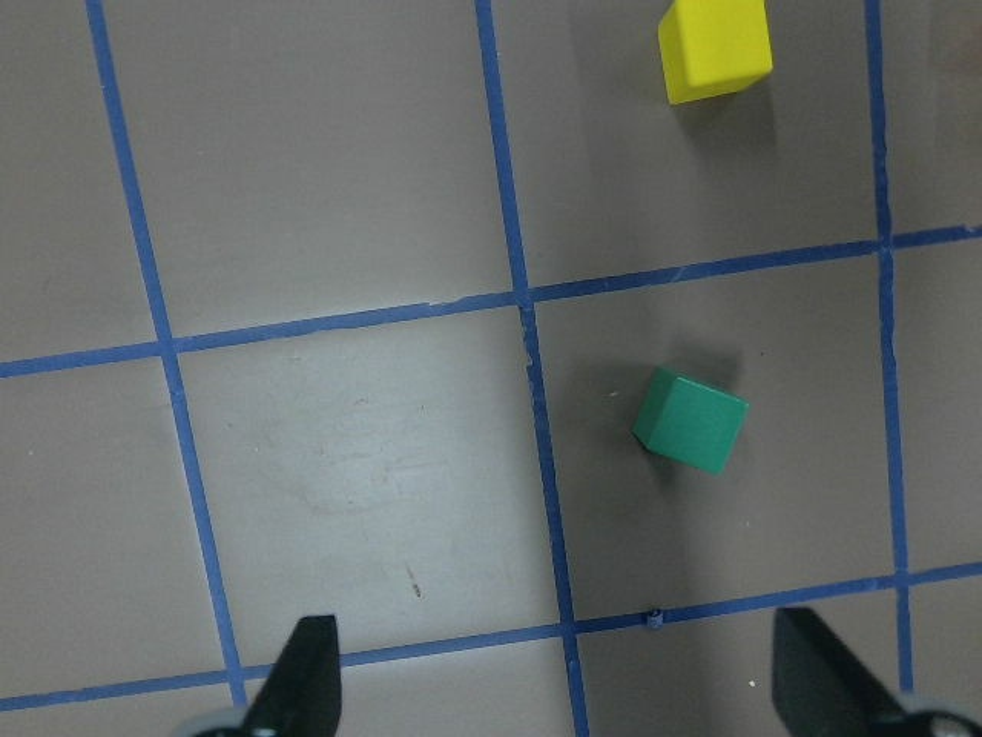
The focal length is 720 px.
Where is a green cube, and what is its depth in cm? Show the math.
Position in the image: (689, 418)
Edge pixels: (640, 403), (735, 440)
Size in the image = √((735 − 640)² + (440 − 403)²) = 102 px
Physical size ≈ 6.7 cm
Depth = focal length × physical size / size in the image = 720 × 6.7 / 102 = 47.3 cm
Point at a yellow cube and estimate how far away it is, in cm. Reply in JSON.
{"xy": [715, 46], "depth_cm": 40.8}
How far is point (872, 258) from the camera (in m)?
0.474
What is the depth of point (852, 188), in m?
0.464
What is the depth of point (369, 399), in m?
0.486
